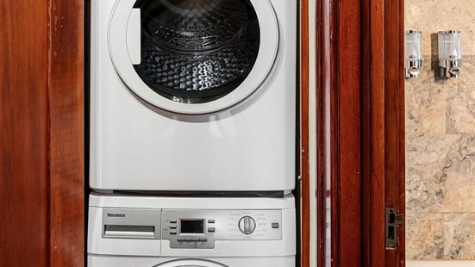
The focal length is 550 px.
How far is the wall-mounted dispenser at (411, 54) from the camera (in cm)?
200.6
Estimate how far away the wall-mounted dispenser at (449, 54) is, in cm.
207.6
